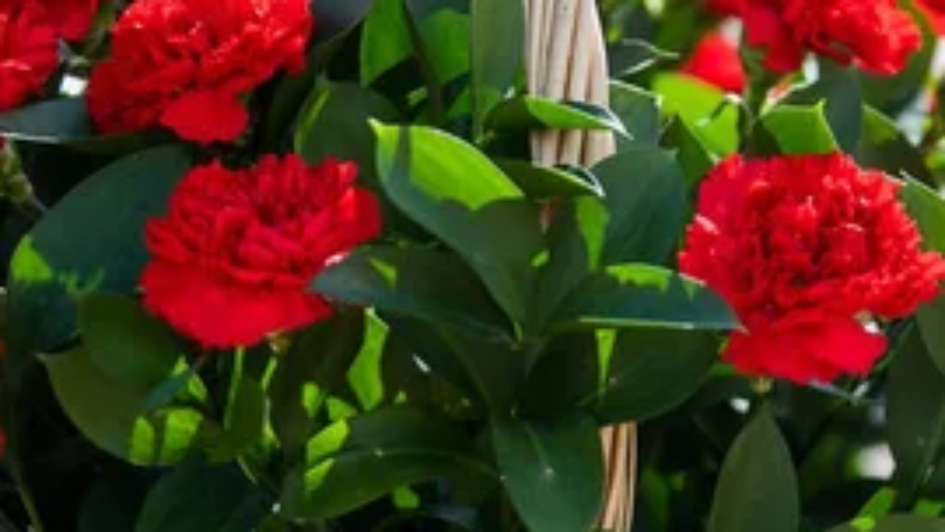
Input: Let's figure out how wide the red carnation seen at (x=810, y=264) is.
[A] 60 mm [B] 32 mm [C] 112 mm
Output: [A]
